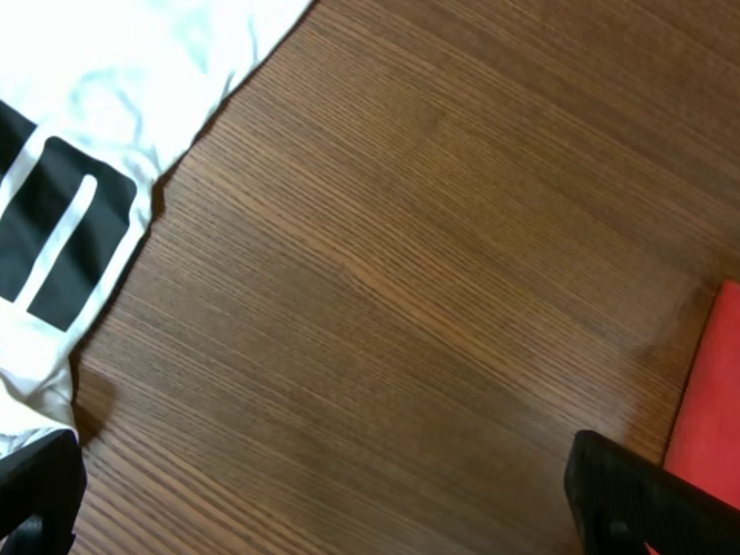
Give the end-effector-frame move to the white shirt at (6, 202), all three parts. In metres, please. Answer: left by 0.146, up by 0.004, forward by 0.147
